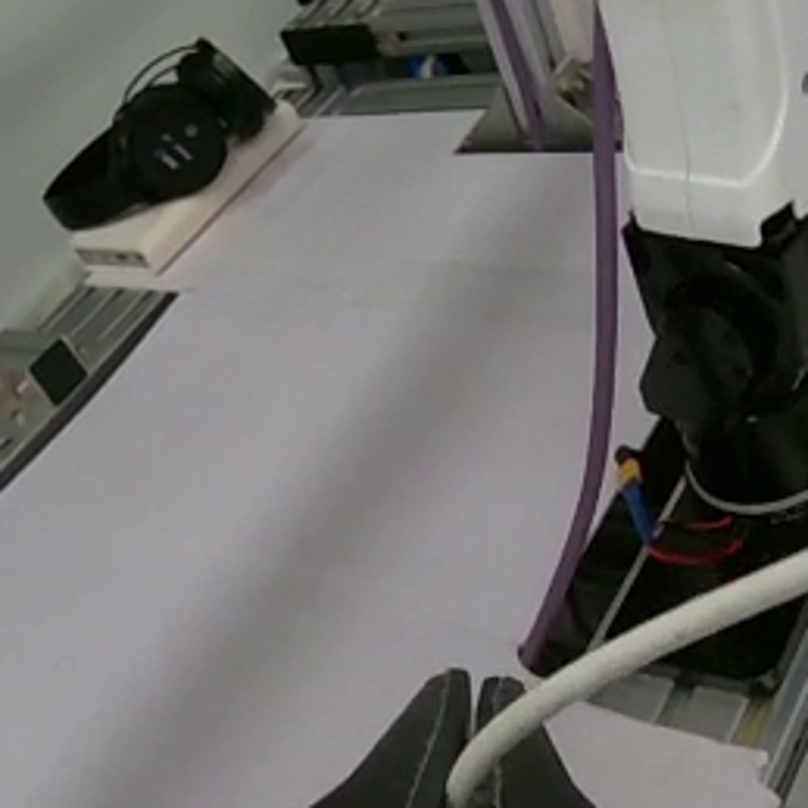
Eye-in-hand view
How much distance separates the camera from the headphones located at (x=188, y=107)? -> Its depth is about 80.2 cm.
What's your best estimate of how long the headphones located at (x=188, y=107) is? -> Looks like 15.3 cm.
